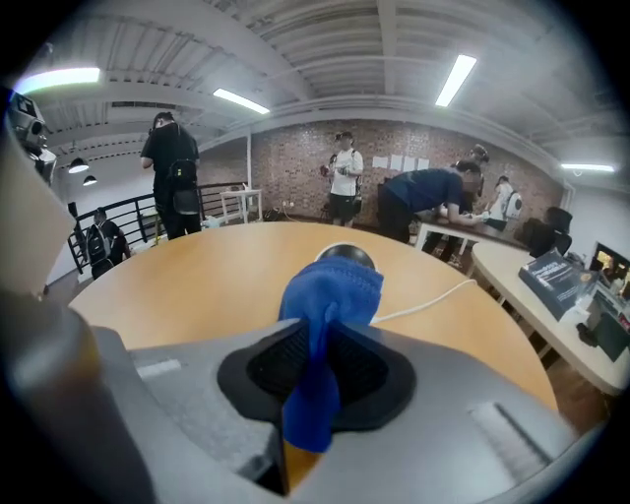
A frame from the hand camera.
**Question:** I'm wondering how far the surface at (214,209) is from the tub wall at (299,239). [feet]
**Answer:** Not in view

